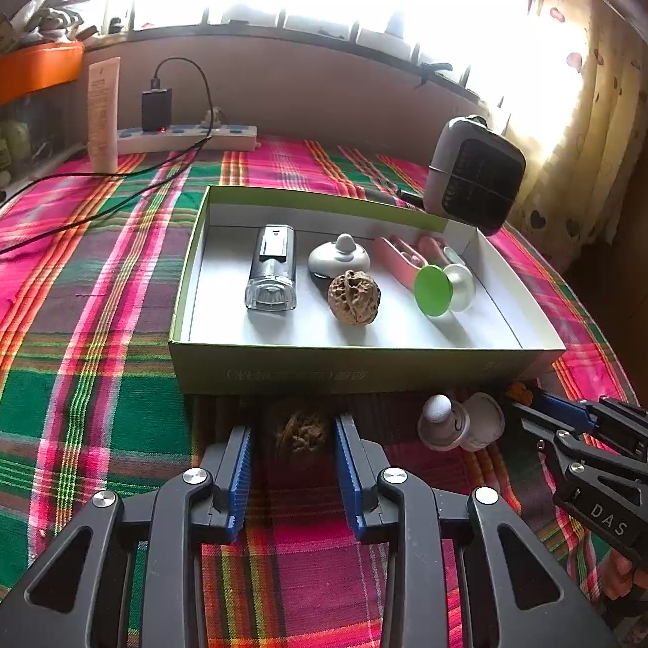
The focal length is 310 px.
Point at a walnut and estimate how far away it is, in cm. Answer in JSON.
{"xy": [353, 295], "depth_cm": 15.7}
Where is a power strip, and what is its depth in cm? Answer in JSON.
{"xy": [175, 138], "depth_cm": 33.3}
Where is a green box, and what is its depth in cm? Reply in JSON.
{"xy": [225, 347], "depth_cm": 10.6}
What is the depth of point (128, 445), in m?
0.111
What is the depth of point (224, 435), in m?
0.122
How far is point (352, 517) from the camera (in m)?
0.073
